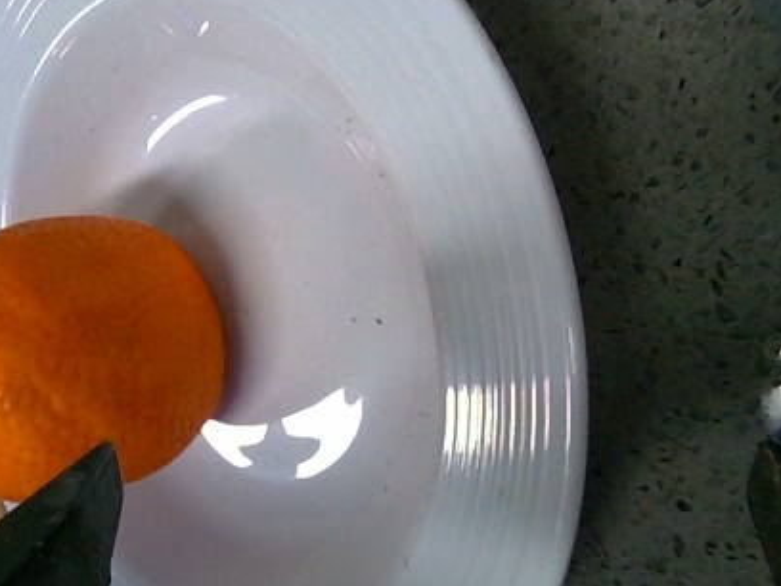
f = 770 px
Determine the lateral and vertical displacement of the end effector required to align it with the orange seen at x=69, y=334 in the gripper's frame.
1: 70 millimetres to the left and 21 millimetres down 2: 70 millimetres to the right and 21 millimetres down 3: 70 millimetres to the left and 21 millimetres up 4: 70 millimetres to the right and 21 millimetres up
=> 1
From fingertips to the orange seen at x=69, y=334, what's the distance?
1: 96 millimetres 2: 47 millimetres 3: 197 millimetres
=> 1
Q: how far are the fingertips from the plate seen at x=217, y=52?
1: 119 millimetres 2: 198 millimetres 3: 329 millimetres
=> 1
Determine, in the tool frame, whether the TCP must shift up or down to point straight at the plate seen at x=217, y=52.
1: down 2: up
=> 2
